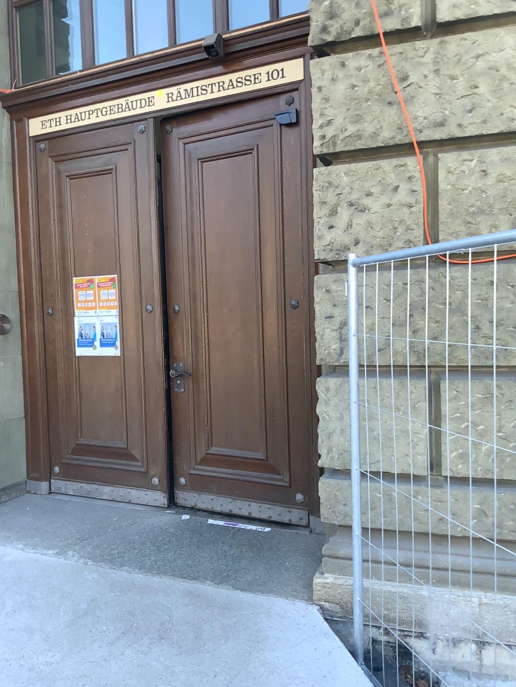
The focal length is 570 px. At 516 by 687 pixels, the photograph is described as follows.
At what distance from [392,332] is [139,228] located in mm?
2226

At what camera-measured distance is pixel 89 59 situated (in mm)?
4285

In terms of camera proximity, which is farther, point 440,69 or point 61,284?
point 61,284

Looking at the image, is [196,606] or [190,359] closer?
[196,606]

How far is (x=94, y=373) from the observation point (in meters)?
4.39

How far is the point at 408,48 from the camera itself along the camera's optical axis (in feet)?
8.47

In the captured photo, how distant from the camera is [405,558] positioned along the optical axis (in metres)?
2.65

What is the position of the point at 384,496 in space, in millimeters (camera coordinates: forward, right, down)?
(2715, 607, 766)

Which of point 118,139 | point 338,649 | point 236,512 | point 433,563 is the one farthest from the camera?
point 118,139

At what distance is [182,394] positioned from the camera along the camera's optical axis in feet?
13.5

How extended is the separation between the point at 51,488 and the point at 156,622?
2196 mm

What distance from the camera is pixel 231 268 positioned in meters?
3.89

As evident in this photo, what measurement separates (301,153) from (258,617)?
8.72 ft

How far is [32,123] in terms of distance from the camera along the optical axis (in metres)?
4.49

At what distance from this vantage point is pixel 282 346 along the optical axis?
12.2ft

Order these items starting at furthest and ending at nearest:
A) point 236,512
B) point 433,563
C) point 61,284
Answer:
point 61,284
point 236,512
point 433,563

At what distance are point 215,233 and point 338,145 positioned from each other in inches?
56.5

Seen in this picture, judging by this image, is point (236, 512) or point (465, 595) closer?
point (465, 595)

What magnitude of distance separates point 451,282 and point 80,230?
9.93ft

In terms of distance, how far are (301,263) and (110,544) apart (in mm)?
2110

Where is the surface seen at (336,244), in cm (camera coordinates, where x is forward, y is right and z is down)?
(268, 37, -43)

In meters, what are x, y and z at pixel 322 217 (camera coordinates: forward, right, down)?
(2.71, 0.31, -0.56)

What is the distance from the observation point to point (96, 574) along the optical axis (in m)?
3.13
